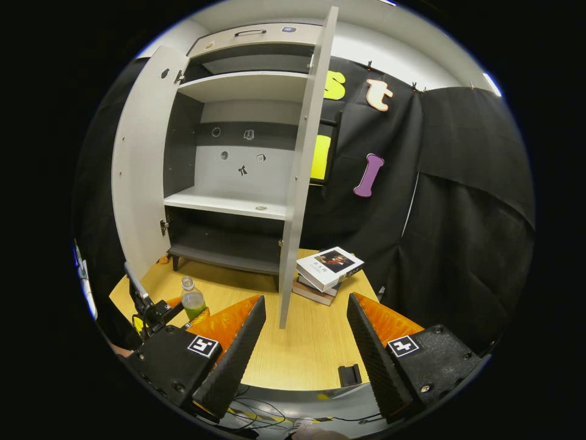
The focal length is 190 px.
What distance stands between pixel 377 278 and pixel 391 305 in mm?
278

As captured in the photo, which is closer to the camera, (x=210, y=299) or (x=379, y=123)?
(x=210, y=299)

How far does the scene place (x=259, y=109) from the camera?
55.3 cm

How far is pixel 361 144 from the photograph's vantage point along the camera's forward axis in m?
0.913

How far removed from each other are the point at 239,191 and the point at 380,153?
2.694 ft

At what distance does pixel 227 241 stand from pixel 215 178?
288 millimetres

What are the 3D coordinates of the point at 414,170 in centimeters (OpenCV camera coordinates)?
(77.7, -38.6, 96.2)

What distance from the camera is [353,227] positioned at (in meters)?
1.116

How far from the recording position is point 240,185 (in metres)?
0.689

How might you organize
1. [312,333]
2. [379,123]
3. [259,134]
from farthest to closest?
[379,123] > [259,134] > [312,333]

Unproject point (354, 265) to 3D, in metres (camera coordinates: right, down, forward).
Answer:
(0.216, 0.180, 0.611)

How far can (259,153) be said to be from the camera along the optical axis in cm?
64.0

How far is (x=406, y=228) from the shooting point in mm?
1087

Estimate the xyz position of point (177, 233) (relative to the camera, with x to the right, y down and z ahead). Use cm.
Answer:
(-43.9, 4.8, 59.6)

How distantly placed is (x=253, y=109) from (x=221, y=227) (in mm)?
566

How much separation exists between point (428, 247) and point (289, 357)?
39.39 inches

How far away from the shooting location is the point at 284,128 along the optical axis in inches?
23.48

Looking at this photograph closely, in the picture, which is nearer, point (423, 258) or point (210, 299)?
point (210, 299)

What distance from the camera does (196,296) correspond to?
279 millimetres

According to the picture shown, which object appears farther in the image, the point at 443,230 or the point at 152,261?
the point at 443,230

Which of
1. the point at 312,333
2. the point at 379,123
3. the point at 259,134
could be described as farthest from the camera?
the point at 379,123

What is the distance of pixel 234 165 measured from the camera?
657 mm

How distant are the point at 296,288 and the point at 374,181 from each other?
822 mm
